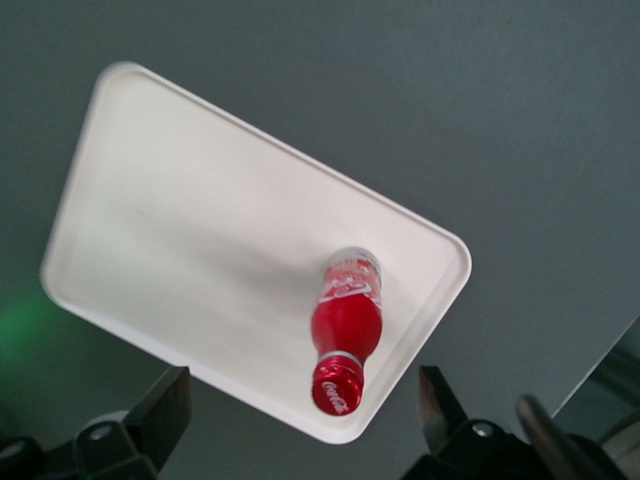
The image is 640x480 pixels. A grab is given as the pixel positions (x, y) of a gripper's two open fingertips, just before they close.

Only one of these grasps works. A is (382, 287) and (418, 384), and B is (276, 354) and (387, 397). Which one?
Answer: B

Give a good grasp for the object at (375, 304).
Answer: [[280, 383], [387, 318]]

